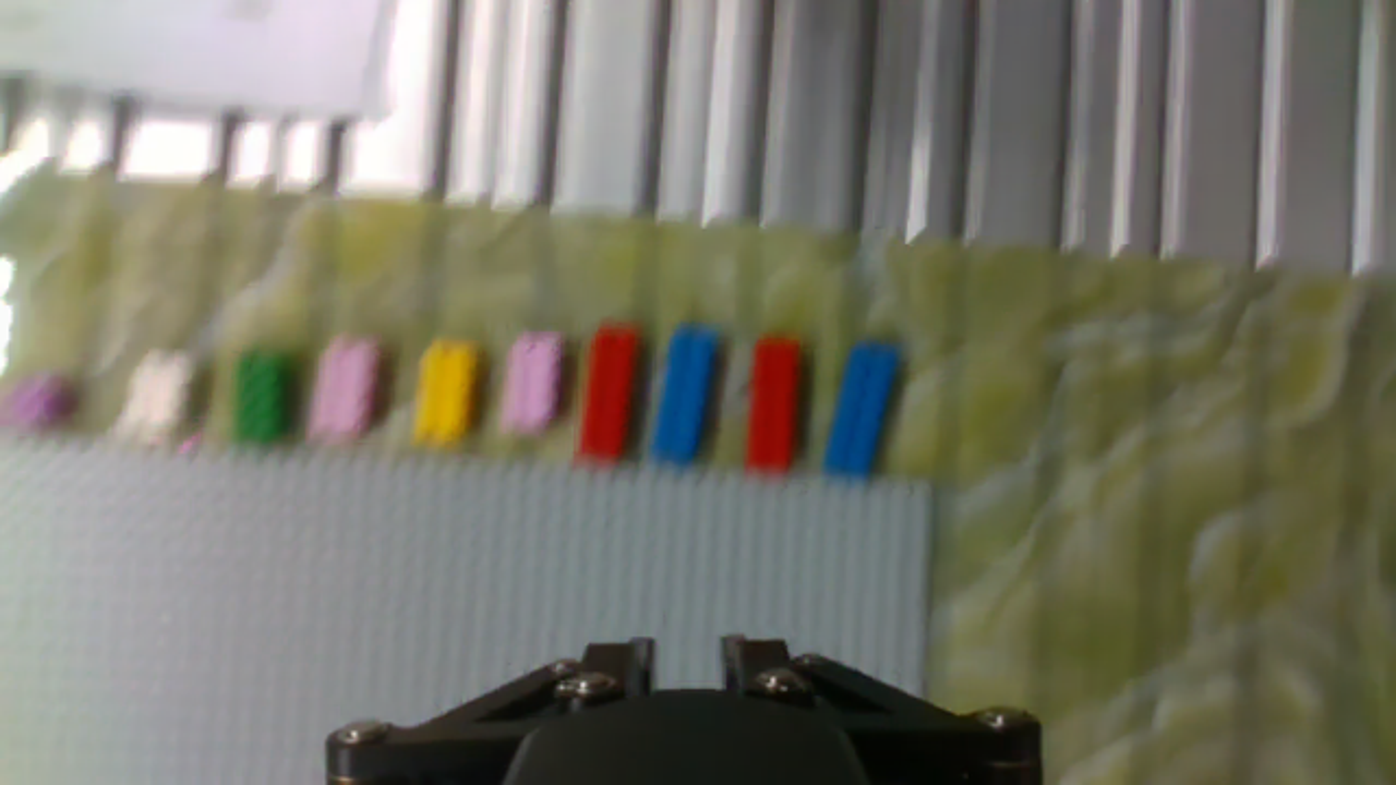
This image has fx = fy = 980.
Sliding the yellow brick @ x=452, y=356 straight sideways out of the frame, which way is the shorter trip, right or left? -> Left.
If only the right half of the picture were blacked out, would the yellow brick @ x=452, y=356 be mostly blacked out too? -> No.
